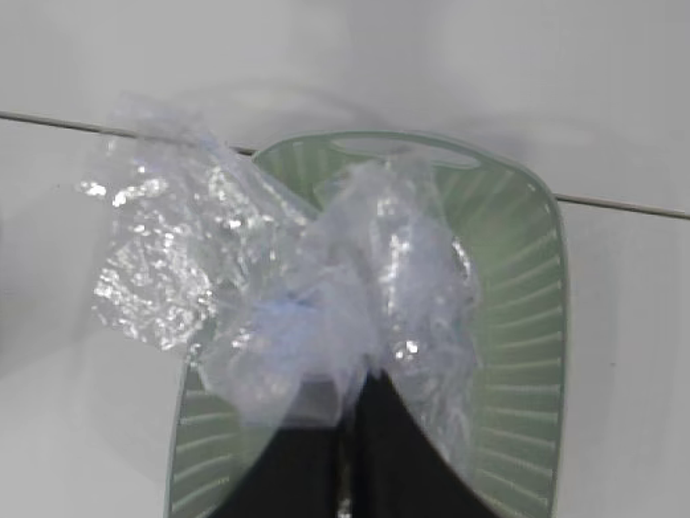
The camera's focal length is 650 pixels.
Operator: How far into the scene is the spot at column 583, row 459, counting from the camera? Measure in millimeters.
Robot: 353 mm.
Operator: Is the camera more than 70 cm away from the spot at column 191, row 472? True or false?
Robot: False.
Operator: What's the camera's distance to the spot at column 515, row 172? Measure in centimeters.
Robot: 29.1 cm.
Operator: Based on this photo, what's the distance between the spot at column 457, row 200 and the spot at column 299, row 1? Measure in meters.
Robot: 0.172 m.
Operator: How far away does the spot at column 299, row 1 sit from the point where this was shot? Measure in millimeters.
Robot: 403 mm.
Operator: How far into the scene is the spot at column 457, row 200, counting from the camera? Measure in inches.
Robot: 12.9 in.
